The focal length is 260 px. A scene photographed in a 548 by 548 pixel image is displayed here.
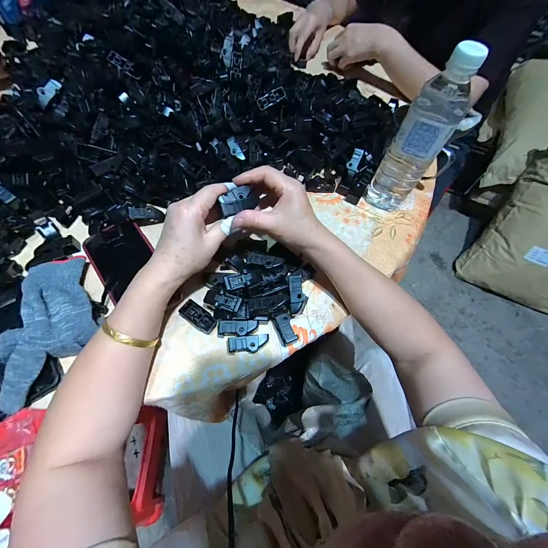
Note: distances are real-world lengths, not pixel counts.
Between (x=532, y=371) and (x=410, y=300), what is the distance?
126.1 centimetres

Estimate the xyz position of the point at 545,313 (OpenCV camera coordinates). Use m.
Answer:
(1.320, 0.193, 1.261)

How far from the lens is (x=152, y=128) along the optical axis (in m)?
0.392

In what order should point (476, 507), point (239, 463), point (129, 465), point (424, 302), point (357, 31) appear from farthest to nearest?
point (424, 302)
point (129, 465)
point (357, 31)
point (239, 463)
point (476, 507)

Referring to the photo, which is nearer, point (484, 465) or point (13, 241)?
point (484, 465)

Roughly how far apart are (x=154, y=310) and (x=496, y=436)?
340 mm

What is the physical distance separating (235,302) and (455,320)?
133.8cm

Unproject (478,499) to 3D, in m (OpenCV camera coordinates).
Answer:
(0.155, 0.171, 0.196)

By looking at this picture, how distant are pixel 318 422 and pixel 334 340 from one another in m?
0.171

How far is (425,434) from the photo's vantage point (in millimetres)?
246

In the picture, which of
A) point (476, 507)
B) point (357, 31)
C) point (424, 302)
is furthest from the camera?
point (424, 302)

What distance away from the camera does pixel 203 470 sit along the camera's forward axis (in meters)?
0.456

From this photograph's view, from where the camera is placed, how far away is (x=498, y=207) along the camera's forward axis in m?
1.305

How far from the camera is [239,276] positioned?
328mm

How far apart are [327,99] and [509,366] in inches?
54.47

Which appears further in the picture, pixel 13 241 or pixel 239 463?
pixel 239 463

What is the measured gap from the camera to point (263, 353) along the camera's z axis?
0.322m

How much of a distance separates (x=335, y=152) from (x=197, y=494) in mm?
634

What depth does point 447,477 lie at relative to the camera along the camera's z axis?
220mm

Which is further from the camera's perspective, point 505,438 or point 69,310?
point 69,310

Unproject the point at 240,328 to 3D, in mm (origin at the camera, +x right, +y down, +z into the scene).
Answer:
(-40, 66, 314)

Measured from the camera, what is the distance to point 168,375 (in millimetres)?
304

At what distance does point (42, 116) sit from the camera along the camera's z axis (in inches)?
14.83
